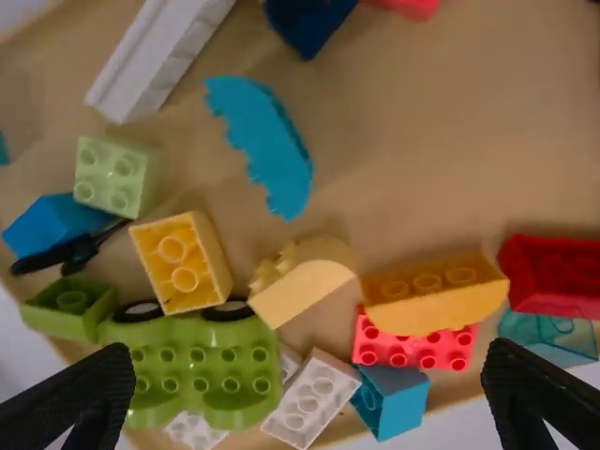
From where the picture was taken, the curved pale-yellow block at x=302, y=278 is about 16.3 cm away.
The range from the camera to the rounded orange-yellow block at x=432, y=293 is 16.5 cm.
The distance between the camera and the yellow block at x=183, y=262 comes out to 17.8 cm.
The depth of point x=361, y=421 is 22.4 cm.
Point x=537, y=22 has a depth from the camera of 15.5 cm.
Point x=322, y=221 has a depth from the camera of 18.9 cm.
